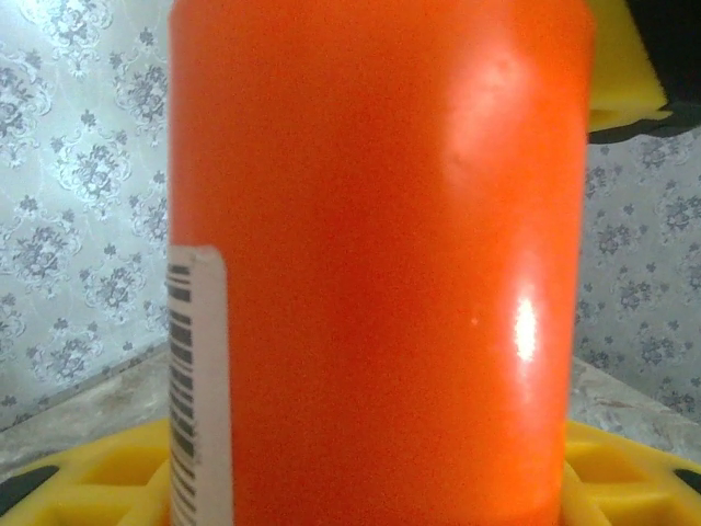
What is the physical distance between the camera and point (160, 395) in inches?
18.31

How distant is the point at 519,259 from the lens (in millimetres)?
45

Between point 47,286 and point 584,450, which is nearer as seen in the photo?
point 584,450

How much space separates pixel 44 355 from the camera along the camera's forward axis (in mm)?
422

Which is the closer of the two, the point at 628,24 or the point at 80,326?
the point at 628,24

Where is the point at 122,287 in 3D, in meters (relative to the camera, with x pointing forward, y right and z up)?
(0.458, -0.251, -0.026)

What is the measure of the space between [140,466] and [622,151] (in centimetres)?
65.1

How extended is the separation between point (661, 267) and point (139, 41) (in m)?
0.67

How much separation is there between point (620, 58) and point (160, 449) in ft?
0.37

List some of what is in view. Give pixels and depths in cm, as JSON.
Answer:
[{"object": "barcode label", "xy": [198, 384], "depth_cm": 4.8}]

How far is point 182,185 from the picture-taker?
0.05 m

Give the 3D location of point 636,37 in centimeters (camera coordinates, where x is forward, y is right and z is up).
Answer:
(8.6, 5.7, 4.6)

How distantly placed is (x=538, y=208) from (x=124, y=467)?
7.2 cm

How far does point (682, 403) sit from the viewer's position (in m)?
0.61

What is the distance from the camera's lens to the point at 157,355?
514mm

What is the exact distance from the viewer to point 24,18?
1.008 ft

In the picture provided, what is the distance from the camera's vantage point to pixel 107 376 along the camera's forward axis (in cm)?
47.9

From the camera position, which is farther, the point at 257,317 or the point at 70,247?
the point at 70,247
